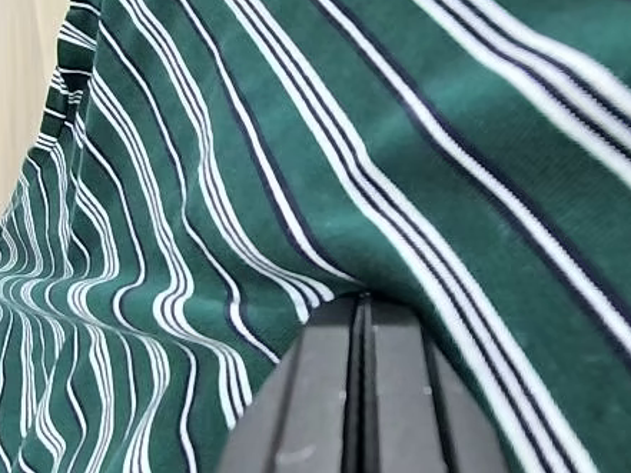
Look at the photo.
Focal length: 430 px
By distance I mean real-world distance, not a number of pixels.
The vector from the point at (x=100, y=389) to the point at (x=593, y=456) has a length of 17 cm.
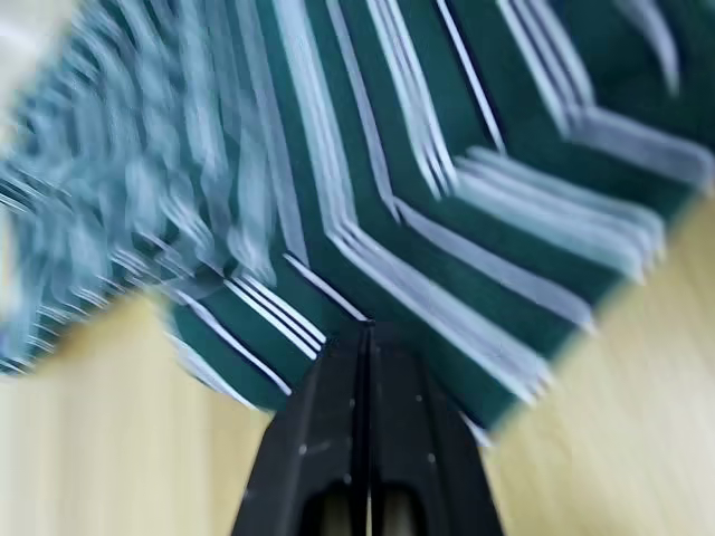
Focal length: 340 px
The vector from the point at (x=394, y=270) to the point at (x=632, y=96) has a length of 9 cm.
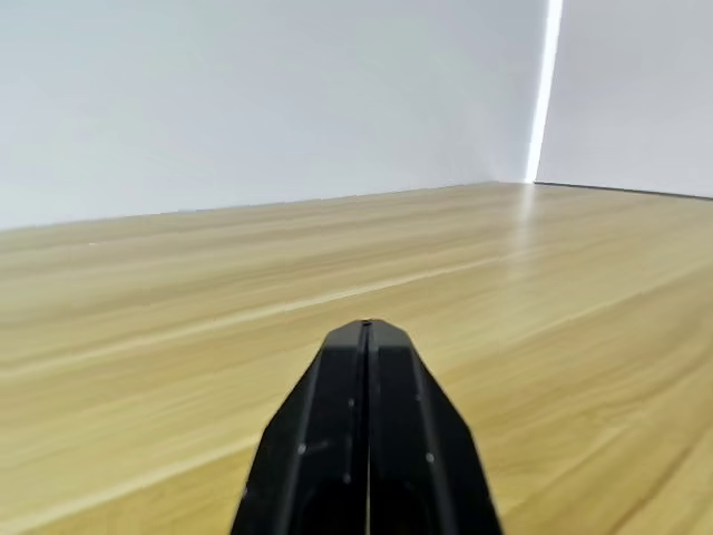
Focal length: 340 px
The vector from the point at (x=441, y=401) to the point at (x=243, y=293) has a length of 26 cm.
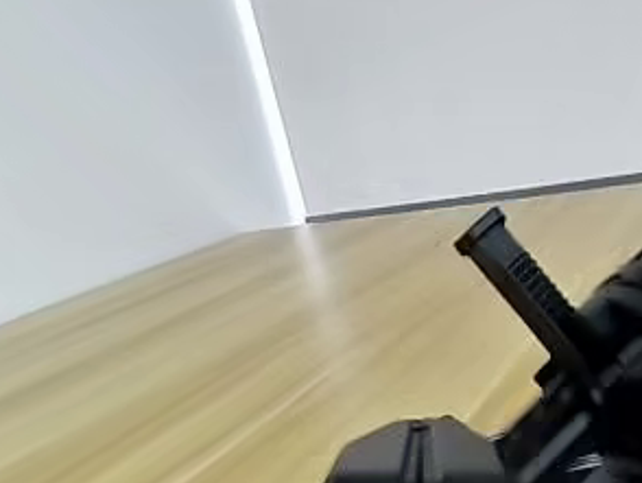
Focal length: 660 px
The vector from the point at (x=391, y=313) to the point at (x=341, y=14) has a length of 52 cm.
